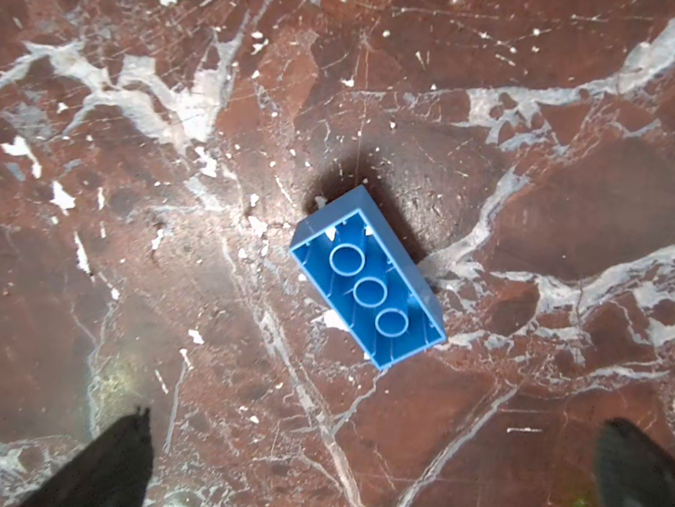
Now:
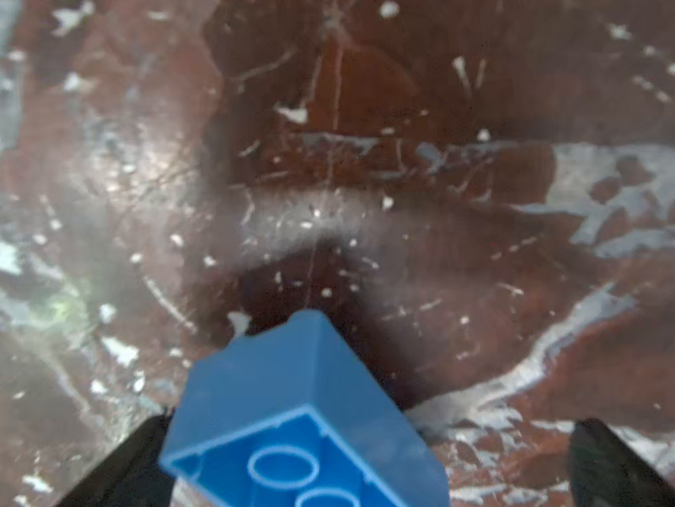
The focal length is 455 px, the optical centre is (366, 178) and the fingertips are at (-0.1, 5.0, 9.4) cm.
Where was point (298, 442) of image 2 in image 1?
[354, 238]
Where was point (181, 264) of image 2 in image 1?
[293, 167]
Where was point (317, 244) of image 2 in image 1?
[359, 151]
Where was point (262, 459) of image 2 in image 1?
[336, 253]
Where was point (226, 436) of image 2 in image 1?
[320, 231]
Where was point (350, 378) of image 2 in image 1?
[381, 222]
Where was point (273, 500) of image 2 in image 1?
[342, 286]
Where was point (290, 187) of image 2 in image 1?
[347, 119]
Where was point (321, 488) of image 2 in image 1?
[366, 277]
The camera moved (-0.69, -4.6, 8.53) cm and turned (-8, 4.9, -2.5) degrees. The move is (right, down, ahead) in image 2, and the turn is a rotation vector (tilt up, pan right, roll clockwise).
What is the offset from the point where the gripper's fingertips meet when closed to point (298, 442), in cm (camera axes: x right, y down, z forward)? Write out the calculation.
Match in image 1: (354, 238)
Lens distortion: small
Without the rotation = (354, 238) rotated by (8, -4.9, 2.5) degrees = (314, 173)
Parallax in y = 173 - 442 = -269 px
Pixels from centre = 173 - 178 = -5 px
Depth = (focal length * move down - pixels from centre * move ahead) / parallax = (455 * (-4.6) - (-5) * 8.53) / (-269) = (-2093 - (-42.65)) / (-269) = -2050.35 / (-269) = 7.6 cm
Right of the camera ≈ -1.1 cm
Down from the camera ≈ 4.1 cm
From the fingertips = (right, down, depth) - fingertips = (-1.1, 4.1, 7.6) - (-0.1, 5.0, 9.4) = (-1.0, -0.9, -1.8) cm
Would closing now pinch that exact spot? maybe
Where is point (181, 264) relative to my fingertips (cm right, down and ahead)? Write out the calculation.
Match in image 1: (293, 167)
Lens distortion: small
Without the rotation = (293, 167) rotated by (8, -4.9, 2.5) degrees = (253, 98)
Parallax in y = 98 - 264 = -166 px
Pixels from centre = 98 - 178 = -80 px
Depth = (focal length * move down - pixels from centre * move ahead) / parallax = (455 * (-4.6) - (-80) * 8.53) / (-166) = (-2093 - (-682.4)) / (-166) = -1410.6 / (-166) = 8.5 cm
Right of the camera = (x - centre x) * depth / focal length = (181 - 366) * 8.5 / 455 = -3.5 cm
Down from the camera = (y - centre y) * depth / focal length = (264 - 178) * 8.5 / 455 = 1.6 cm
From the fingertips = (right, down, depth) - fingertips = (-3.5, 1.6, 8.5) - (-0.1, 5.0, 9.4) = (-3.4, -3.4, -0.9) cm
Would closing now pinch that exact spot? no
